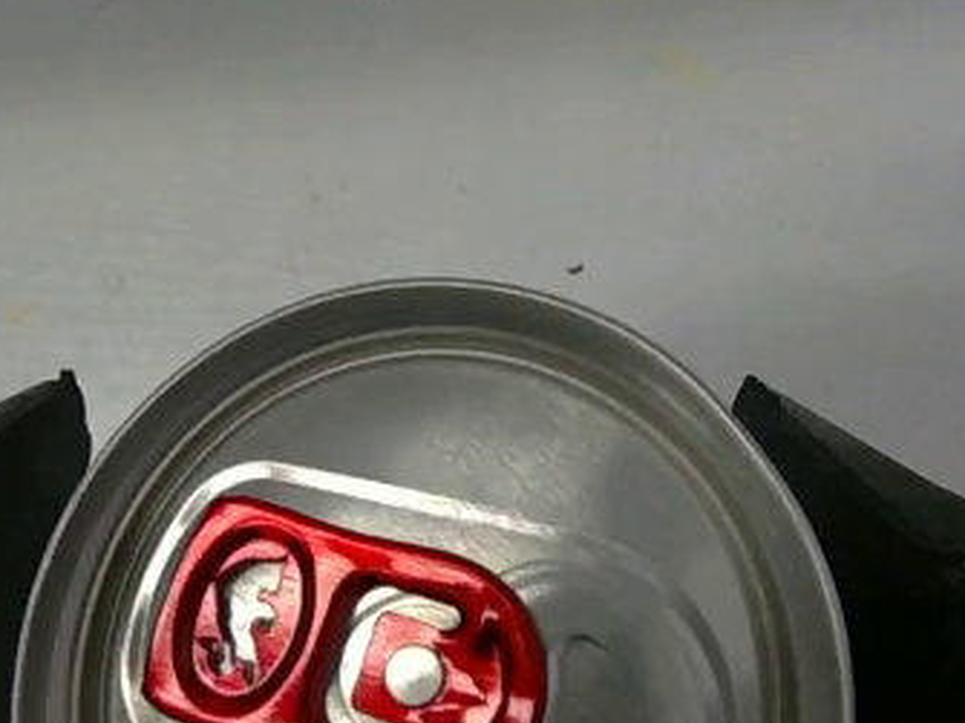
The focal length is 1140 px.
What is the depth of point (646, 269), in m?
0.213
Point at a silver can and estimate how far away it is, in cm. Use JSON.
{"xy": [436, 658], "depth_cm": 7.6}
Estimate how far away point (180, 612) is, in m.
0.079
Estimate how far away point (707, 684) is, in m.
0.075
